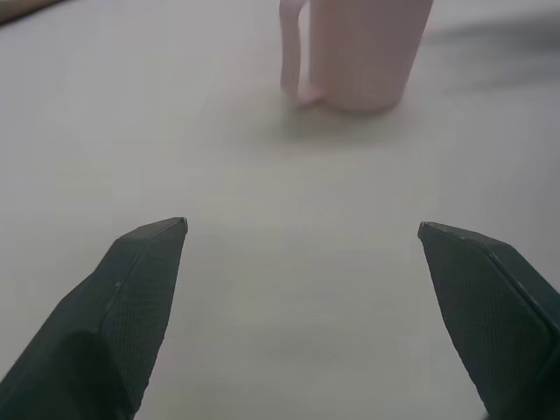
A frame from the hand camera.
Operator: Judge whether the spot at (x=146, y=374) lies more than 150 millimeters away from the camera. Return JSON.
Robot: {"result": false}
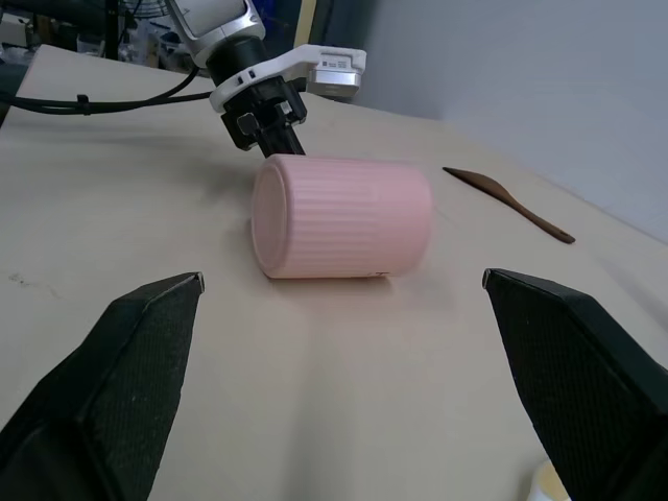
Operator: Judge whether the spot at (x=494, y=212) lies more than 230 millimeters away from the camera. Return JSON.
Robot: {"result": true}
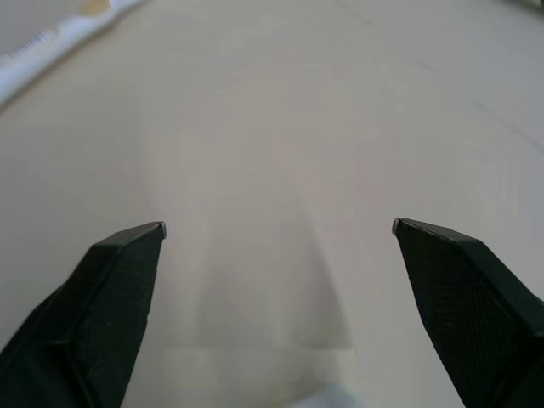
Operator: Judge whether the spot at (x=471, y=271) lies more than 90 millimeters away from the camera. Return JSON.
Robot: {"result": false}
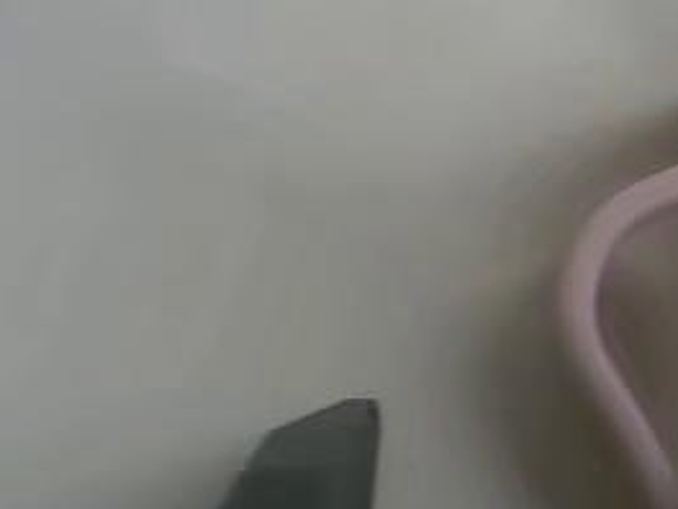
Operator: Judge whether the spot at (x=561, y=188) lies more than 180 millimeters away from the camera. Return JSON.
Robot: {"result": false}
